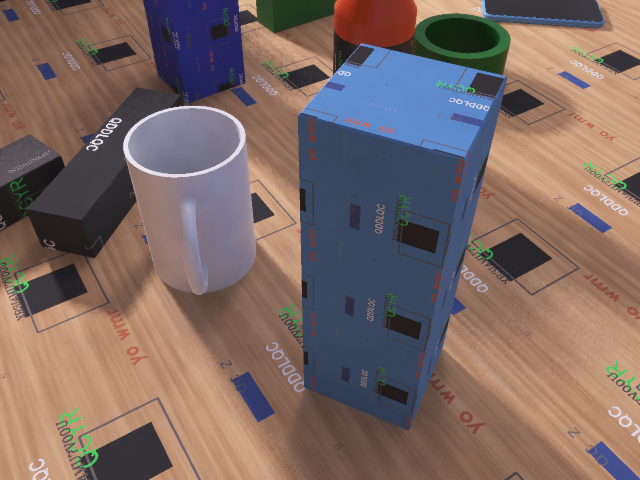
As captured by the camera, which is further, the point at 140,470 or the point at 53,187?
the point at 53,187

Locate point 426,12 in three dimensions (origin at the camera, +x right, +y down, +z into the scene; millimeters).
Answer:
(133, -284, 792)

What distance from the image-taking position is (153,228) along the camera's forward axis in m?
0.431

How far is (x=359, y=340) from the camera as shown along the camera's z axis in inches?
13.71

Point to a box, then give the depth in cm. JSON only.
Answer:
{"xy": [95, 182], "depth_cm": 49.2}

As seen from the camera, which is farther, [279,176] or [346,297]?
[279,176]

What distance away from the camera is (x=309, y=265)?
0.325 meters

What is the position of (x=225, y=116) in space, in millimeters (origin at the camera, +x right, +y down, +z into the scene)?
(-65, -85, 437)

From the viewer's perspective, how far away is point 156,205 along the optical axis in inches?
16.15

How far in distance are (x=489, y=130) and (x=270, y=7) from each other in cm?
51.5

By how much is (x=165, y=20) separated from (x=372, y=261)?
402 millimetres

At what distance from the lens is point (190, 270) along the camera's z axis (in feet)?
1.297

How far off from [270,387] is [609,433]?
0.211m

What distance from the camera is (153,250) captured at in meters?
0.454

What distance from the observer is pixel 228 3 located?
603 millimetres

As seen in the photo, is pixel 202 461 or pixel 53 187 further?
pixel 53 187

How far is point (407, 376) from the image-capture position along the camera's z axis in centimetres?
35.1

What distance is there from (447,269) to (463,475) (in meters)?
0.140
